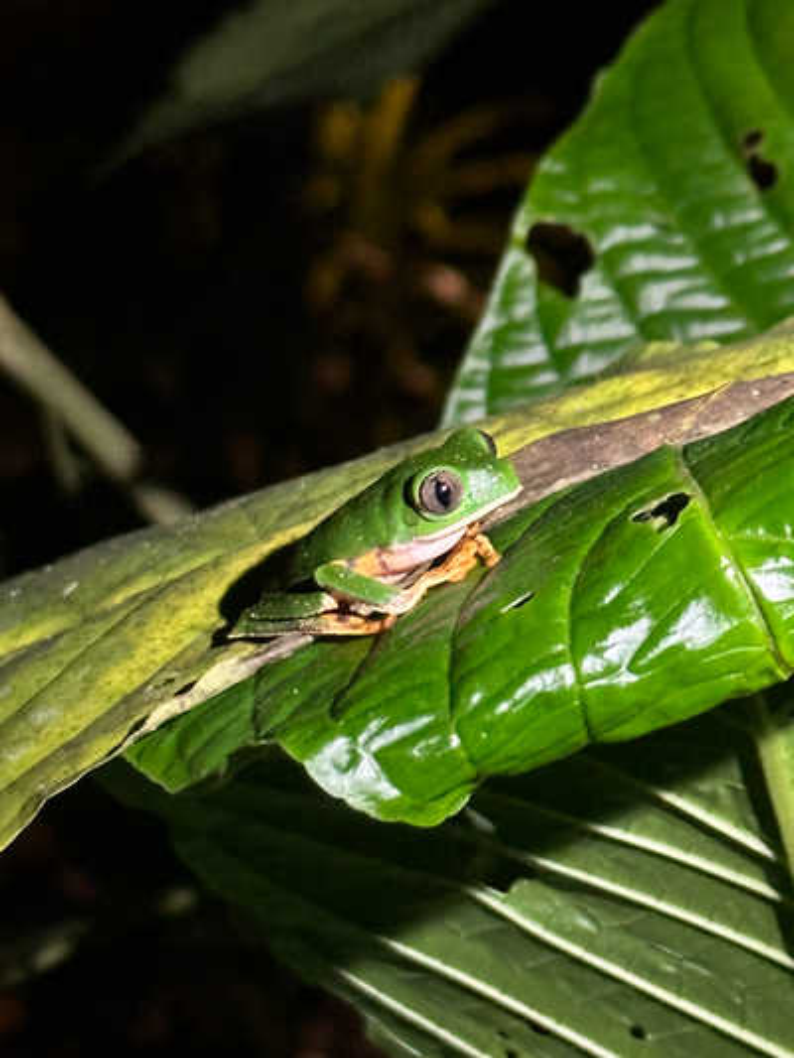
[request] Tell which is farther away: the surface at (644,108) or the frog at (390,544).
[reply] The surface at (644,108) is further away.
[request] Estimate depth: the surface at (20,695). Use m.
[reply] 0.303 metres, roughly.
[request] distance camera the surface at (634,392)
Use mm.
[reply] It's 308 millimetres away.
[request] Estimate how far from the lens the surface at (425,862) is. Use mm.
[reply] Looks like 327 millimetres.
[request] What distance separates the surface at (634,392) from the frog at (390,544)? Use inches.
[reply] 1.7 inches
